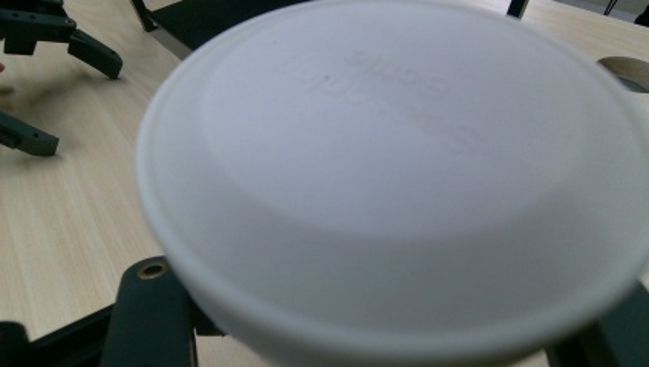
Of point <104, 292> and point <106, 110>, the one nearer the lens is point <104, 292>.
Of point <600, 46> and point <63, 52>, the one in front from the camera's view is point <600, 46>.
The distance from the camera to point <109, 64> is 11 inches.
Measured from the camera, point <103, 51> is 11 inches away.
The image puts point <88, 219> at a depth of 7 inches.
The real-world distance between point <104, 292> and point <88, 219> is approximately 2 inches.
